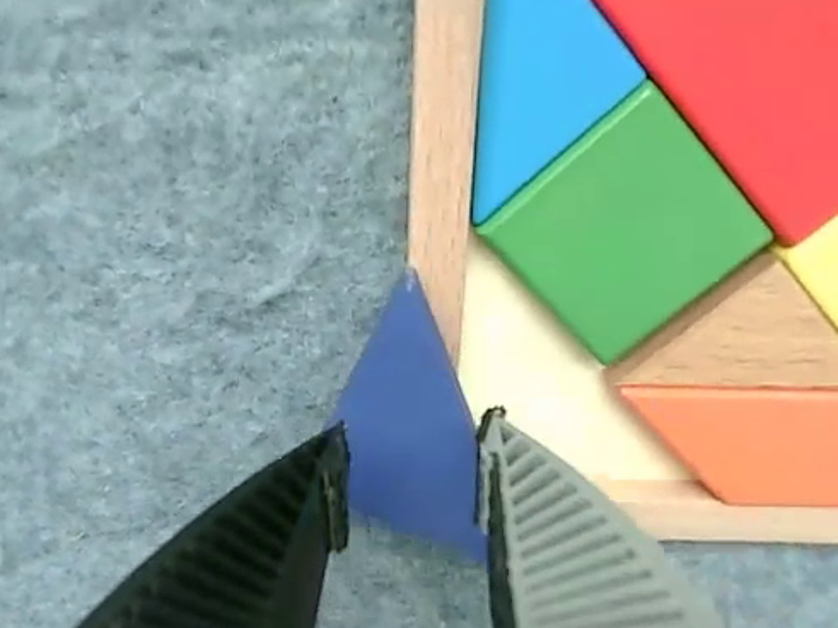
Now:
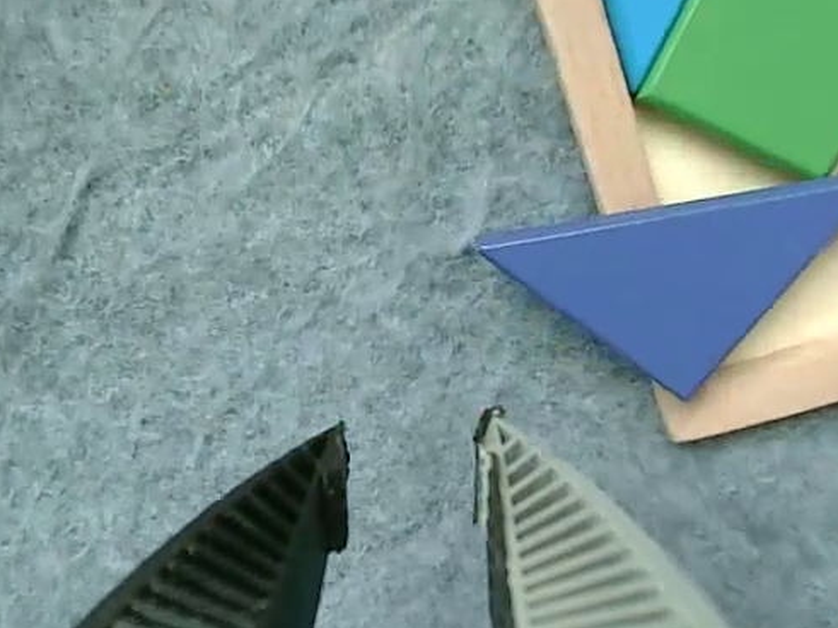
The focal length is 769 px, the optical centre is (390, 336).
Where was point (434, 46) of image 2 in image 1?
[295, 89]
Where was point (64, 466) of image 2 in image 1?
out of view
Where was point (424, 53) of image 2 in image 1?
[282, 92]
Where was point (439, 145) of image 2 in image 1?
[270, 190]
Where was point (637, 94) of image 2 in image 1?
[477, 227]
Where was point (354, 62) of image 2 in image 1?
[204, 69]
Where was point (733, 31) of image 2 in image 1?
[578, 210]
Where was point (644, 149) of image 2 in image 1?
[465, 278]
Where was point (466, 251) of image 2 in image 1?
[267, 301]
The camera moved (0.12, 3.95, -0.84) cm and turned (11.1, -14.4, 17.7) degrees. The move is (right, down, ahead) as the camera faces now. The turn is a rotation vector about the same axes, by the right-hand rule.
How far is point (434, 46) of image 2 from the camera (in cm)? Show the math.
Same point in image 1: (295, 89)
Lens distortion: small
Corrected for the turn = (295, 89) rotated by (-11.1, 14.4, -17.7) degrees = (442, 255)
Disparity in y = 255 - 46 = 209 px
Pixels from centre = 255 - 336 = -81 px
Depth = (focal length * move down - pixels from centre * move ahead) / disparity = (769 * 3.95 - (-81) * (-0.84)) / 209 = (3037.55 - 68.04) / 209 = 2969.51 / 209 = 14.2 cm
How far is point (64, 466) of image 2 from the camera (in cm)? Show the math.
Same point in image 1: out of view, so can't triangulate
Depth ≈ 17.8 cm
